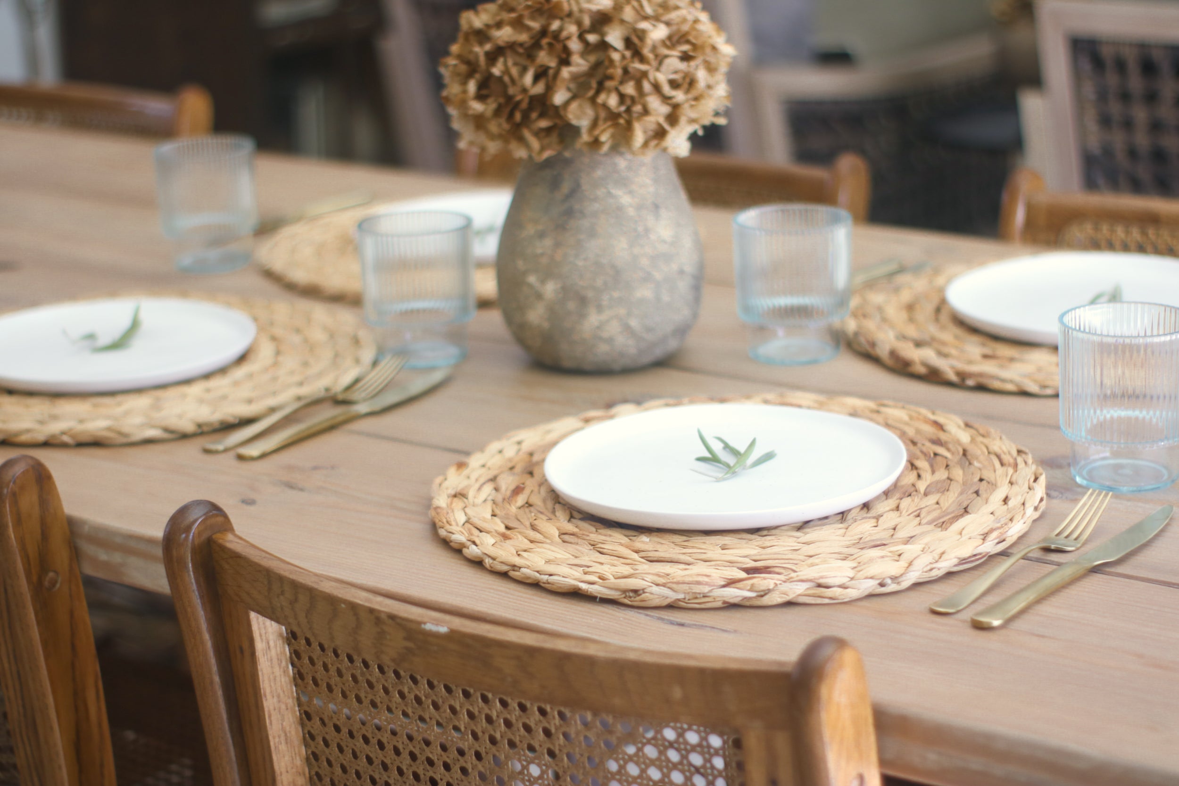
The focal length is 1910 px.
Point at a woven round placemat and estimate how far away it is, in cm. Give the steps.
Pixel: (760, 562)
Opposite edges: (440, 534), (1043, 501)
Apparent size = sqrt((1043 - 440)**2 + (534 - 501)**2) = 604 px
Physical size ~ 35.2 cm
Depth = focal length * physical size / apparent size = 1910 * 35.2 / 604 = 111.3 cm
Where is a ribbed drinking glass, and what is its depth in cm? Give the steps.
Pixel: (419, 284)
Opposite edges: (408, 212), (430, 367)
Apparent size = sqrt((430 - 408)**2 + (367 - 212)**2) = 157 px
Physical size ~ 11.6 cm
Depth = focal length * physical size / apparent size = 1910 * 11.6 / 157 = 141.1 cm
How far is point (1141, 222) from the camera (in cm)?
160.8
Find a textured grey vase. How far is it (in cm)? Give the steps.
Pixel: (600, 260)
Opposite edges: (598, 369), (600, 154)
Apparent size = sqrt((600 - 598)**2 + (369 - 154)**2) = 215 px
Physical size ~ 15.2 cm
Depth = focal length * physical size / apparent size = 1910 * 15.2 / 215 = 135.0 cm
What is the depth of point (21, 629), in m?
1.15
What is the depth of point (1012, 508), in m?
1.11
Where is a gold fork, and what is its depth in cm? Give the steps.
Pixel: (342, 397)
Opposite edges: (205, 451), (403, 364)
Apparent size = sqrt((403 - 205)**2 + (451 - 364)**2) = 216 px
Physical size ~ 15.4 cm
Depth = focal length * physical size / apparent size = 1910 * 15.4 / 216 = 136.2 cm
